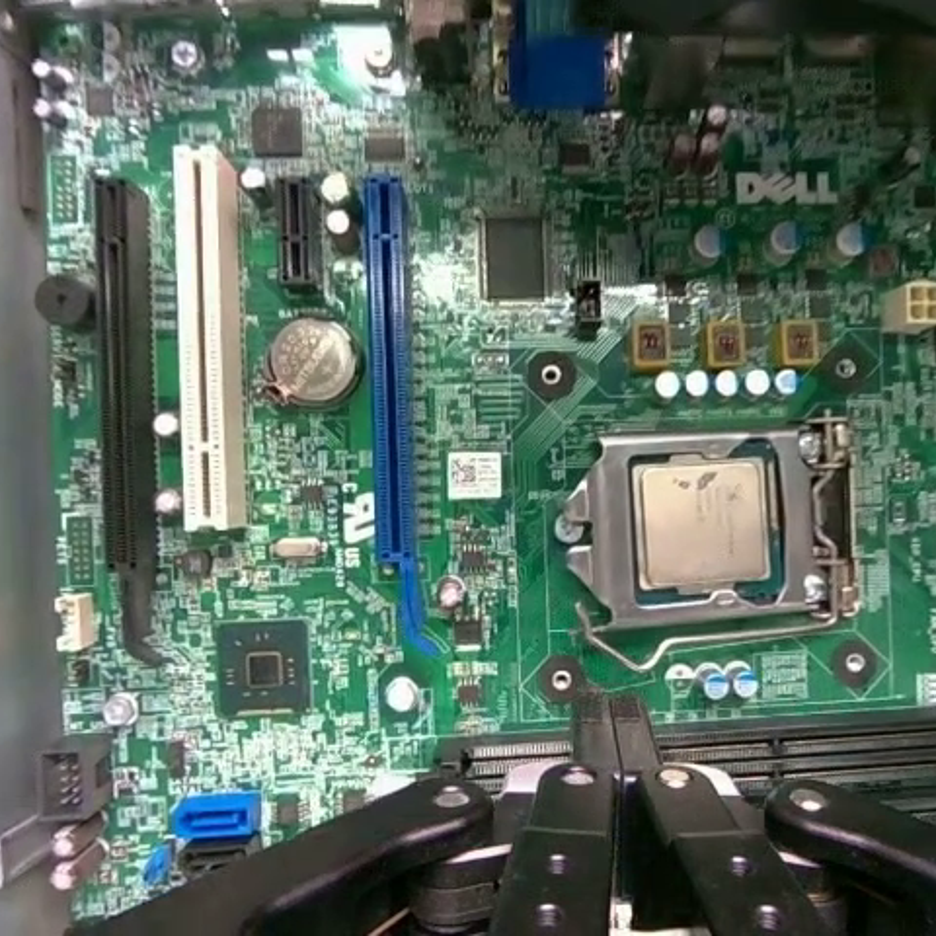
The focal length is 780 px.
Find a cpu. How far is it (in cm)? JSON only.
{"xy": [704, 519], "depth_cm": 19.1}
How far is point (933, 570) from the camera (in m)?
0.20
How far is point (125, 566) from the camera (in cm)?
17.4
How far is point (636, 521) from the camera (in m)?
0.19
